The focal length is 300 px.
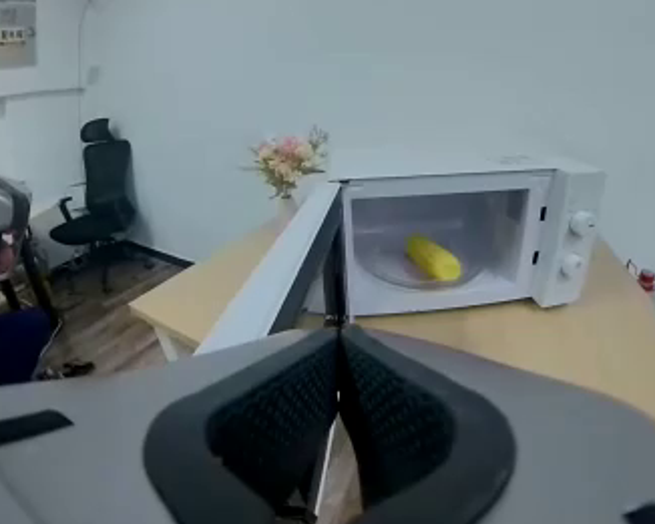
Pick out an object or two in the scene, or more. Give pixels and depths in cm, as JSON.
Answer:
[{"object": "microwave", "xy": [565, 233], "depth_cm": 40.4}, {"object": "corn", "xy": [430, 259], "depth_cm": 50.2}, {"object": "open door", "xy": [280, 278], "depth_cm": 20.5}]

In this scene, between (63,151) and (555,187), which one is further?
(63,151)

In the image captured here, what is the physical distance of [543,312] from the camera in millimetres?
486

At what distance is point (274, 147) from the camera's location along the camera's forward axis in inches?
25.68

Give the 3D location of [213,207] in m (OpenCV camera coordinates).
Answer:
(-0.693, -0.308, 1.776)

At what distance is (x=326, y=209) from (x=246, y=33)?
4.599ft

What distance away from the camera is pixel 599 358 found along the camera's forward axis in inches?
14.93

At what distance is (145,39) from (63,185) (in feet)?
4.584

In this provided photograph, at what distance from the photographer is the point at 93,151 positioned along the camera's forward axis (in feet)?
6.273

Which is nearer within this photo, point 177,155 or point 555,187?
point 555,187

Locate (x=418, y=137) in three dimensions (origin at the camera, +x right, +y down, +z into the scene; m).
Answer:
(0.368, -0.484, 1.101)

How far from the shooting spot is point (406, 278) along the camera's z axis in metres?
0.545

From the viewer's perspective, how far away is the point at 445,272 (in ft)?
1.566

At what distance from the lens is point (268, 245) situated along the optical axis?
0.840m

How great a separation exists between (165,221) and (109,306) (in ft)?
2.269

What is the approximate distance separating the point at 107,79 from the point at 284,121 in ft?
5.384

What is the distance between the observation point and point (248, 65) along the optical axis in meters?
1.245

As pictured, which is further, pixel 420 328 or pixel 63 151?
pixel 63 151
